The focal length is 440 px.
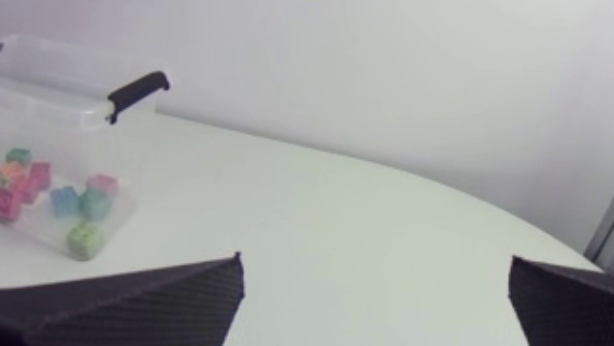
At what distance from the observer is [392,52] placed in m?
0.738

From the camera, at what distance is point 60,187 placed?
0.371m

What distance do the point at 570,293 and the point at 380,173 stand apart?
710 millimetres

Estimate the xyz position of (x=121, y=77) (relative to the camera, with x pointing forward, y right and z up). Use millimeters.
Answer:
(492, -229, 111)

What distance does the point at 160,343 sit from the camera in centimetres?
7.0

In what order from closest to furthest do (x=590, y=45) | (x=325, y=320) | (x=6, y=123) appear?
(x=6, y=123) → (x=325, y=320) → (x=590, y=45)

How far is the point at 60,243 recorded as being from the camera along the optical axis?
16.63 inches

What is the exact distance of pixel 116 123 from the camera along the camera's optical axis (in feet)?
1.347

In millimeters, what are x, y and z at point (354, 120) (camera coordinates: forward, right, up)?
(798, 86, 97)

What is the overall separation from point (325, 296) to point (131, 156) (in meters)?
0.268

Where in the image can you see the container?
[35,93]

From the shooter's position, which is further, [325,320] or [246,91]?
[246,91]

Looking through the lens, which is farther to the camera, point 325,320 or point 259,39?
point 259,39

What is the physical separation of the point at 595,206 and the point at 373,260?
63.7cm

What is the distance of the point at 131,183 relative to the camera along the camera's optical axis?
19.82 inches

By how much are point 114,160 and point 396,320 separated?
0.347 metres

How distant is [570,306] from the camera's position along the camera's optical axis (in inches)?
2.67

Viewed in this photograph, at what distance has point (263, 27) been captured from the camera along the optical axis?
73.8cm
